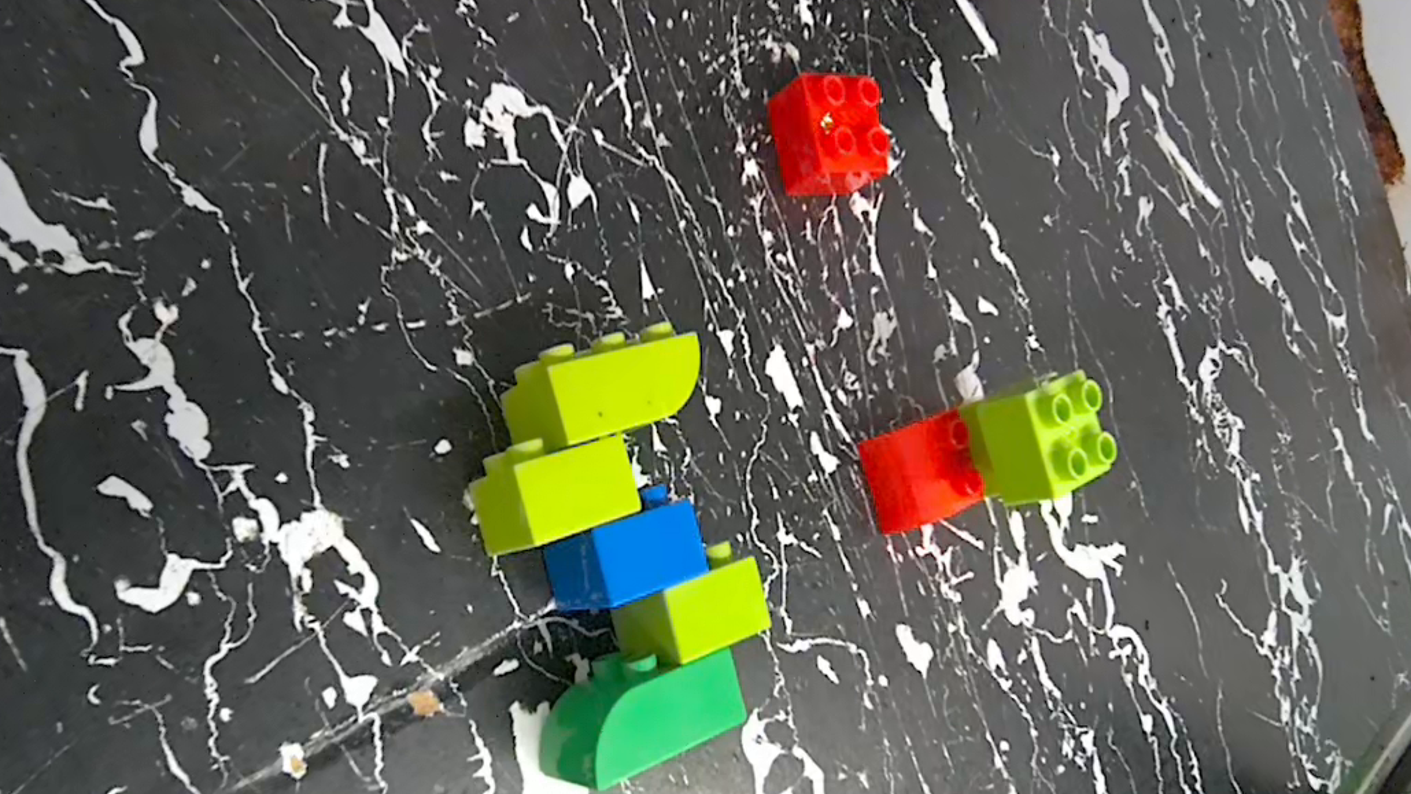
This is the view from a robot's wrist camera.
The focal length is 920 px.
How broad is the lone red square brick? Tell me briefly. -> The lone red square brick measures 3.6 cm across.
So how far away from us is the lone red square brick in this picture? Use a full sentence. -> The distance from the camera to the lone red square brick comes out to 29.6 cm.
